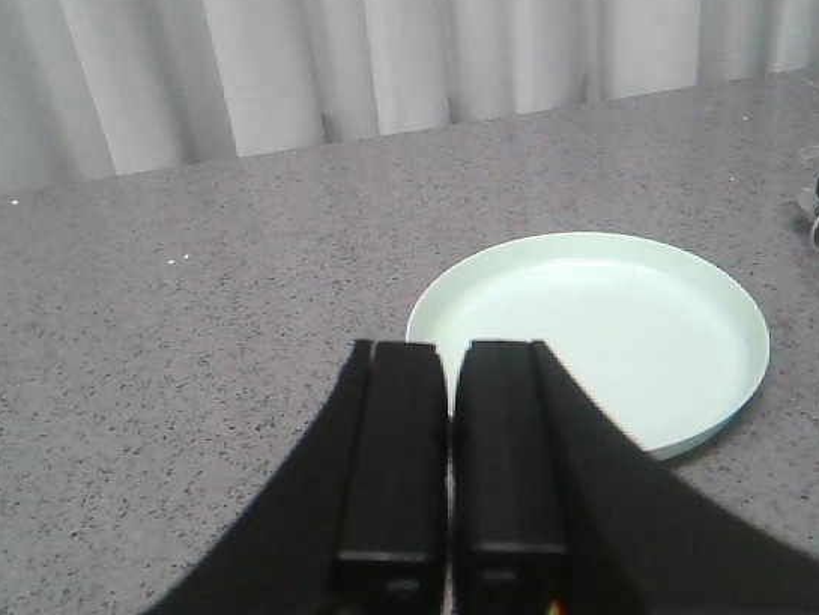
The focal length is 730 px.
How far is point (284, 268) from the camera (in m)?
0.515
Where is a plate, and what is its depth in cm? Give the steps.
Position in the image: (657, 333)
Edge pixels: (428, 288), (760, 377)
Apparent size = √((760 − 428)² + (377 − 288)²) = 344 px
Real size ≈ 18.4 cm
Distance = focal length × real size / apparent size = 730 × 18.4 / 344 = 39.0 cm
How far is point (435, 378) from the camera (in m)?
0.104
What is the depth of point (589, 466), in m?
0.078
